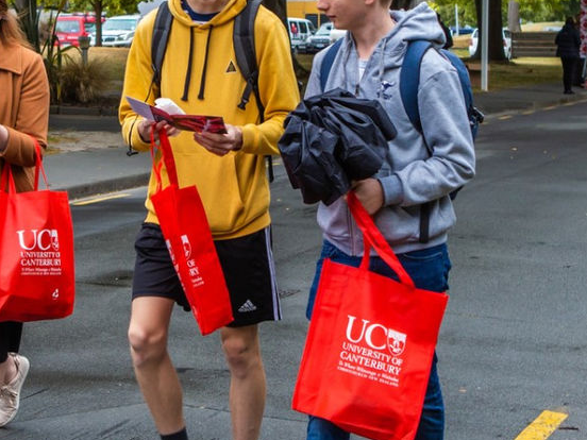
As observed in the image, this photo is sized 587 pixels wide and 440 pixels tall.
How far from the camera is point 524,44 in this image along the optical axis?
5619 centimetres

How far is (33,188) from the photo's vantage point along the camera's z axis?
17.8 ft

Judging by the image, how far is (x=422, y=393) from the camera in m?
4.06

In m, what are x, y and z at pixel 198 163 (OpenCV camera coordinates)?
(-0.29, -0.18, 4.48)

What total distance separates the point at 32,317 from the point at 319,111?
65.0 inches

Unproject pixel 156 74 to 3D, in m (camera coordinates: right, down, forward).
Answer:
(-0.43, -0.46, 4.60)

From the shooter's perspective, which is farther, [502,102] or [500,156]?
[502,102]

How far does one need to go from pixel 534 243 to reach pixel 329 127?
732cm

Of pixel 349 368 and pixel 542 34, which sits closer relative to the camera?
pixel 349 368

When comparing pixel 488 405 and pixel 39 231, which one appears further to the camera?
pixel 488 405

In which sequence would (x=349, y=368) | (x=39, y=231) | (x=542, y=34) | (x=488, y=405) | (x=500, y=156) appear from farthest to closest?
(x=542, y=34)
(x=500, y=156)
(x=488, y=405)
(x=39, y=231)
(x=349, y=368)

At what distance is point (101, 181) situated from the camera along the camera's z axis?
14.9 m

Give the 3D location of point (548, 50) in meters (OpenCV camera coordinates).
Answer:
(10.01, -6.66, 56.19)

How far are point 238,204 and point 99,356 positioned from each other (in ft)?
9.99

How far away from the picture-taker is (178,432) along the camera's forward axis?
188 inches

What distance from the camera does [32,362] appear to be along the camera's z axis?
7.17 m

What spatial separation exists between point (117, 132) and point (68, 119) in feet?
10.0

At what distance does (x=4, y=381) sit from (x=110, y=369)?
121 centimetres

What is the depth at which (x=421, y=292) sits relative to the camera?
13.2 feet

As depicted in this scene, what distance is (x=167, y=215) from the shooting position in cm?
432

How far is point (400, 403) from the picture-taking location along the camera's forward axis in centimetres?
405

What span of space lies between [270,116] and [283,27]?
0.32 meters

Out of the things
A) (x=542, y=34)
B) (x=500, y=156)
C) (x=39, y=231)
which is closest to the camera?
(x=39, y=231)
